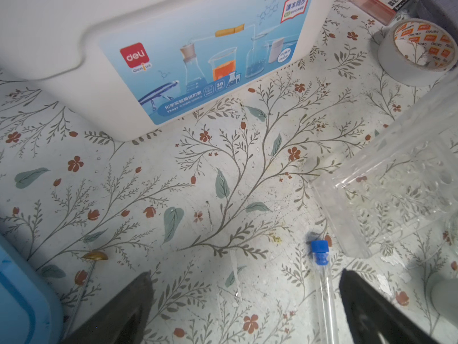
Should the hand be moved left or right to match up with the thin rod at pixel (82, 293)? Left, no doubt.
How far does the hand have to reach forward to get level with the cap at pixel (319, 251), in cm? 6.7 centimetres or so.
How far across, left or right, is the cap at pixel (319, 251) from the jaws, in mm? About 69 millimetres to the right, I think.
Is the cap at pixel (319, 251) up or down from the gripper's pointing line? You'd move down.
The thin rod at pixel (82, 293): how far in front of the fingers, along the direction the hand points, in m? 0.049 metres along the approach axis.
